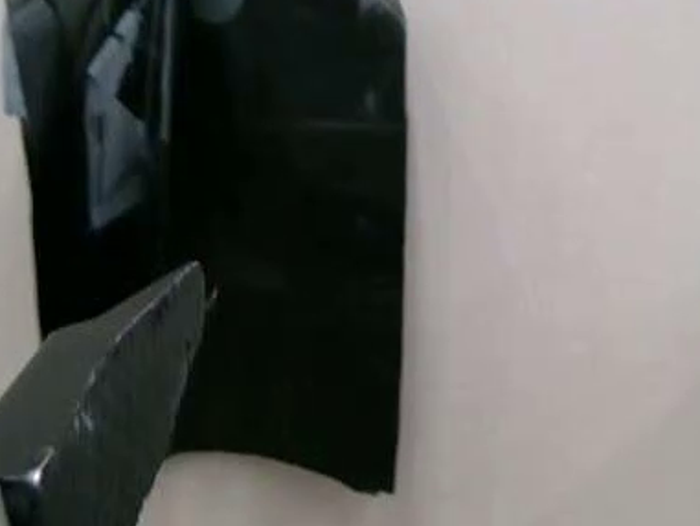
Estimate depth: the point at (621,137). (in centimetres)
47.2
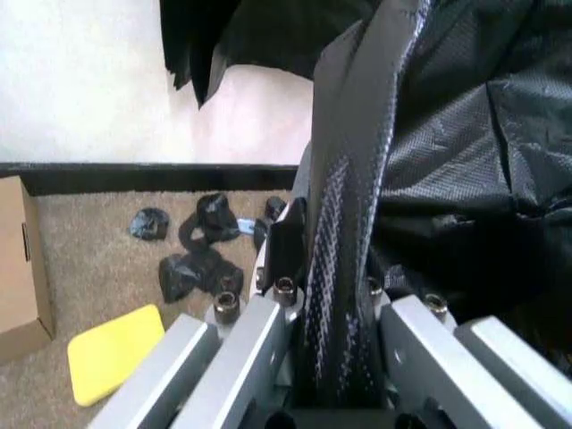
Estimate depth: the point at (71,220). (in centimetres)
47.4
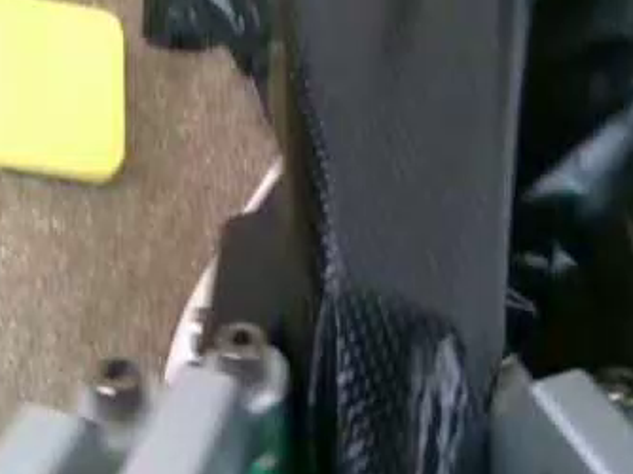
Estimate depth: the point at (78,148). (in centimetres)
30.2
